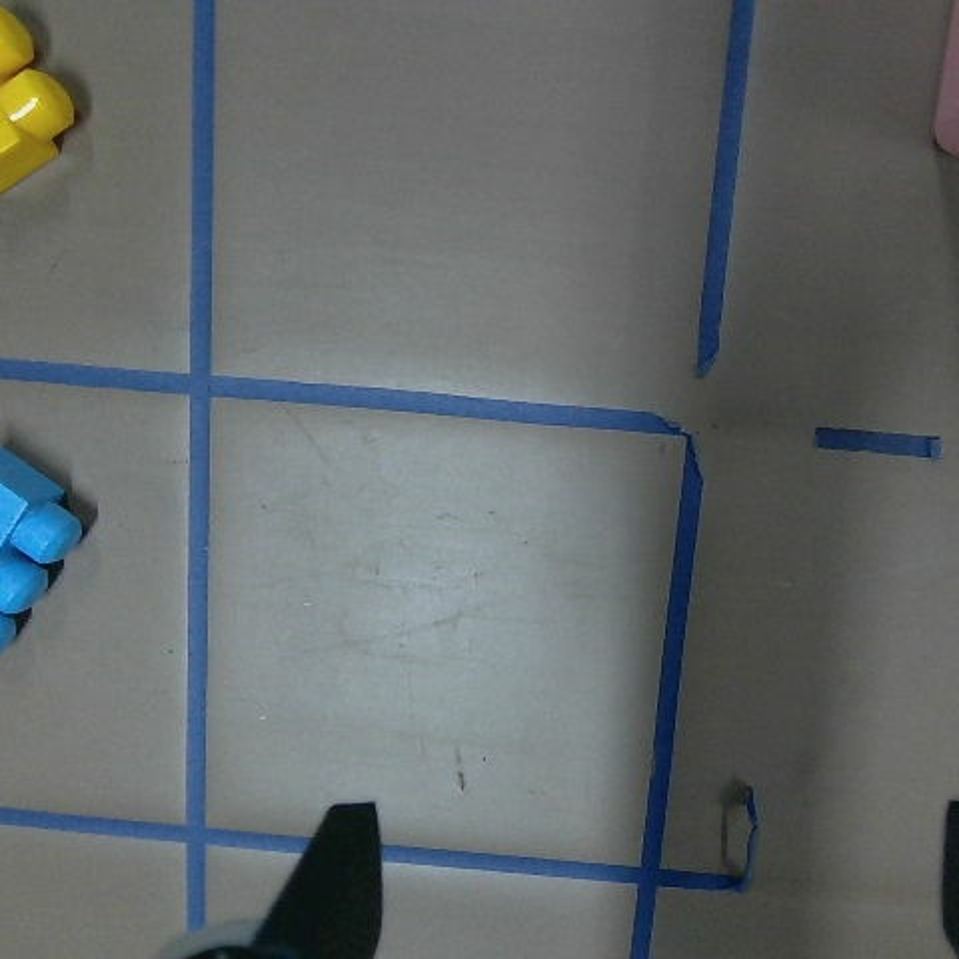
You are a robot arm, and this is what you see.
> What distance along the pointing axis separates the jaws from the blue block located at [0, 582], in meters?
The blue block located at [0, 582] is 0.274 m ahead.
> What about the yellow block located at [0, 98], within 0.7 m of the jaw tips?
yes
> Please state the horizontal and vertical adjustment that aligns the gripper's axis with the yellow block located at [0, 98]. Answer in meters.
The sideways and vertical offset from the gripper's axis to the yellow block located at [0, 98] is 0.270 m left and 0.195 m up.
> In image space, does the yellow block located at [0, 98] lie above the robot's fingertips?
Yes.
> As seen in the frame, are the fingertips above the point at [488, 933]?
Yes.
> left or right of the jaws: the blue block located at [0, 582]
My answer: left.
